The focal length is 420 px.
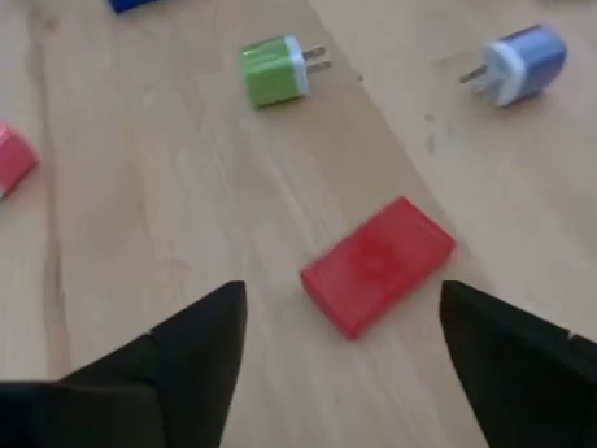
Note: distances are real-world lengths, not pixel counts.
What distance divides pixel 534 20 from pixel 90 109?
0.961 feet

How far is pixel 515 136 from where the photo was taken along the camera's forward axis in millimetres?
227

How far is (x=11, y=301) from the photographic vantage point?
202 millimetres

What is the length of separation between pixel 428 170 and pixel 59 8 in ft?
1.006

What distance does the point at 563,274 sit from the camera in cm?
18.6

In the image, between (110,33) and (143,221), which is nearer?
(143,221)

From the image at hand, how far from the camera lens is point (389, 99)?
24.8cm

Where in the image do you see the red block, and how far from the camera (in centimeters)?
(378, 265), 17.9 centimeters

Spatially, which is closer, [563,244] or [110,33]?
[563,244]

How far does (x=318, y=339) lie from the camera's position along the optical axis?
0.181 meters

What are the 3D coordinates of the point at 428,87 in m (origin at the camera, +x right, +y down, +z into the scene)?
(0.078, -0.081, 0.251)

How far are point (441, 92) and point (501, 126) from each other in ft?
0.131

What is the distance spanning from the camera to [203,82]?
0.269 m

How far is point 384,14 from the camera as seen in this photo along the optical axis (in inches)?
11.35

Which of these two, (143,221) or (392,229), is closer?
(392,229)

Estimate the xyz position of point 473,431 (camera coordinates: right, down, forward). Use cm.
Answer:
(6.6, 7.9, 15.8)

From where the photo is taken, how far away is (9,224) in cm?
22.5

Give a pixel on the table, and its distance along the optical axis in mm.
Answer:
(118, 236), 215 mm
